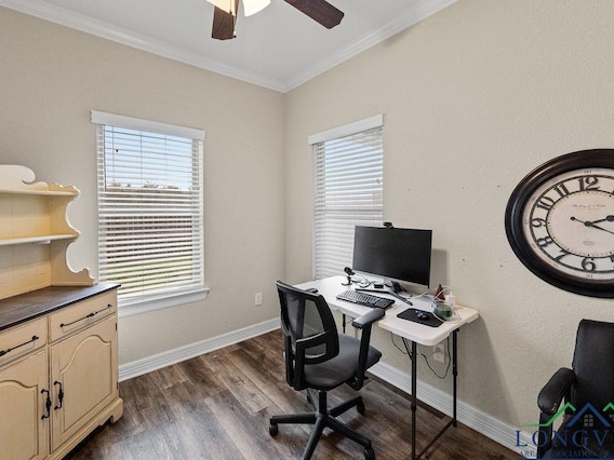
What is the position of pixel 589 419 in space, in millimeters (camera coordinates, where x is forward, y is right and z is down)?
(1229, 1240, 831)

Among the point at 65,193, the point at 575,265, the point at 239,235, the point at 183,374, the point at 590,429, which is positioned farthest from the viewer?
the point at 239,235

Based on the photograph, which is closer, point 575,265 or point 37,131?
point 575,265

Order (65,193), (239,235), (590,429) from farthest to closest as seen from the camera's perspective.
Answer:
1. (239,235)
2. (65,193)
3. (590,429)

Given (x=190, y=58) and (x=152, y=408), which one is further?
(x=190, y=58)

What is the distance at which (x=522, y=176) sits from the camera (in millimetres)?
1614

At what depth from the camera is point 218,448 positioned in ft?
5.74

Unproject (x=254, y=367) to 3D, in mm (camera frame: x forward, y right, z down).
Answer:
(2630, -466, 1239)

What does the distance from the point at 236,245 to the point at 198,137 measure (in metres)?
1.12

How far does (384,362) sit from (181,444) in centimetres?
155

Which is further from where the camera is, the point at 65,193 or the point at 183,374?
the point at 183,374

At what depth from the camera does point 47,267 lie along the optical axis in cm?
202

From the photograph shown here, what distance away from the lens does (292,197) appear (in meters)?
3.35

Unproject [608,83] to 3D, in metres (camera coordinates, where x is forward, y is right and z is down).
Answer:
(1.34, 1.45, -0.70)

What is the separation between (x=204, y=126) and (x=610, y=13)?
2.85 meters

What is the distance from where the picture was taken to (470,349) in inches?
73.3

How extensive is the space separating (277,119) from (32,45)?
2.01m

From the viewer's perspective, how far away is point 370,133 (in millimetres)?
2492

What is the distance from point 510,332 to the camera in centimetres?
168

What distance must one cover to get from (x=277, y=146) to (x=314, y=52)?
3.43 ft

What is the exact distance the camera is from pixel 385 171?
2.33m

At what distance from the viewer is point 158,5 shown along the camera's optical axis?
81.7 inches

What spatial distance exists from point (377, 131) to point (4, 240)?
8.42 feet
